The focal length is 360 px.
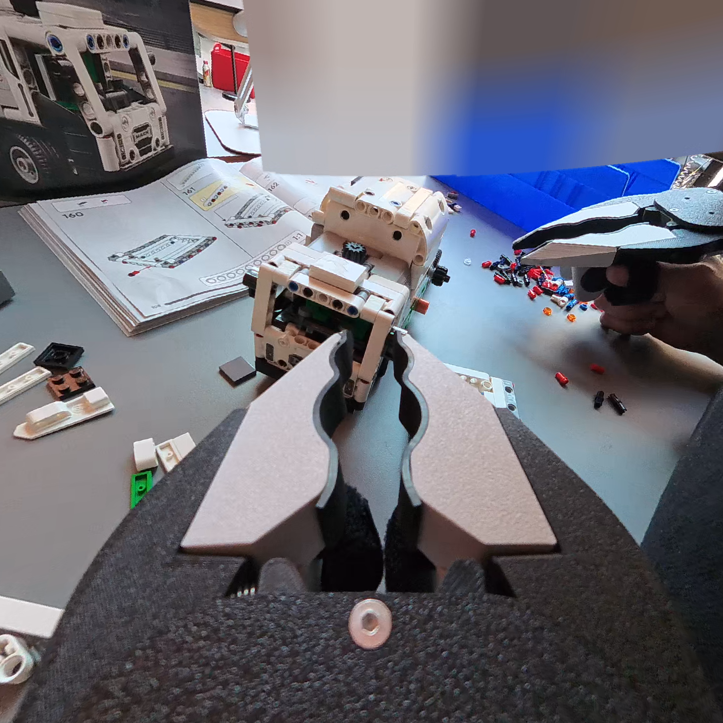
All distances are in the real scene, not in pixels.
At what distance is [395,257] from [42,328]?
21.3 cm

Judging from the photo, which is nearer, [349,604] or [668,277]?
[349,604]

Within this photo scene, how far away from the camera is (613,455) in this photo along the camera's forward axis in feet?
0.754

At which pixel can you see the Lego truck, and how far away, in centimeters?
(347, 281), 17.4 centimeters

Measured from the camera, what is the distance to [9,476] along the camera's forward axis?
16.2 cm

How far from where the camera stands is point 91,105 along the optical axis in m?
0.301

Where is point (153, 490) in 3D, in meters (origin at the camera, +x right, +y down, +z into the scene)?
(-0.042, 0.026, 0.074)

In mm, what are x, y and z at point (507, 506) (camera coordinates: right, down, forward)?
(29, 29, 68)

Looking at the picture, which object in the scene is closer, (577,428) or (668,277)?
(577,428)

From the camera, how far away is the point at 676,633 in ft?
0.160

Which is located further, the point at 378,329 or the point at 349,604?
the point at 378,329

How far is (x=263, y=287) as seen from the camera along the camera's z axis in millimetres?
184

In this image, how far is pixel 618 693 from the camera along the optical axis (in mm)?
41

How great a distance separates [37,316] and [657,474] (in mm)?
405

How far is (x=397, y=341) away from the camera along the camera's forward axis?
4.95 inches

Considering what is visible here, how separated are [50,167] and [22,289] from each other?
13.0cm

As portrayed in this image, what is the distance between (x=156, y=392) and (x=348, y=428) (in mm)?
110

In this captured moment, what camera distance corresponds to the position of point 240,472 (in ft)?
0.254
